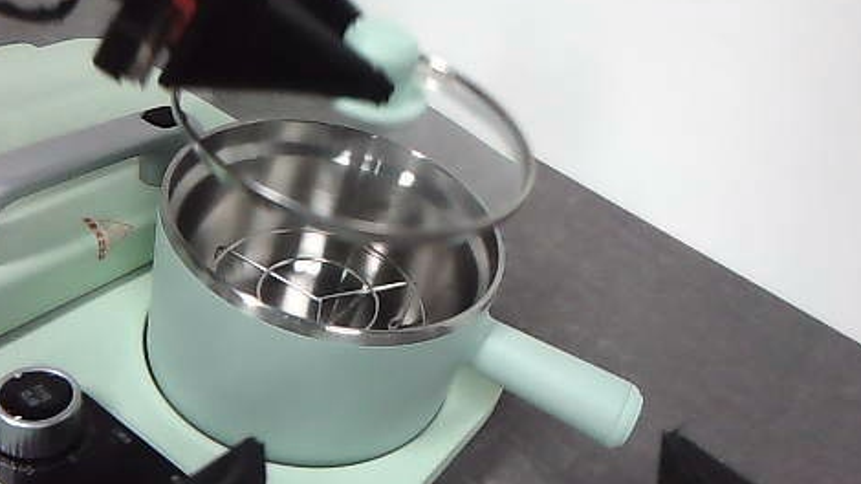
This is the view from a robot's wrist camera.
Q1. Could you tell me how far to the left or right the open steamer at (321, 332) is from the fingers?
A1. Just about 2.1in left.

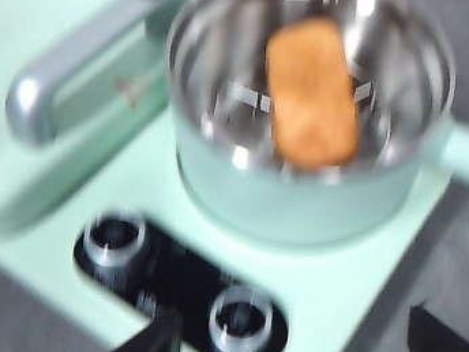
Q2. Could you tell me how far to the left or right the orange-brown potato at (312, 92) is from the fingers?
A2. Just about 0.4in right.

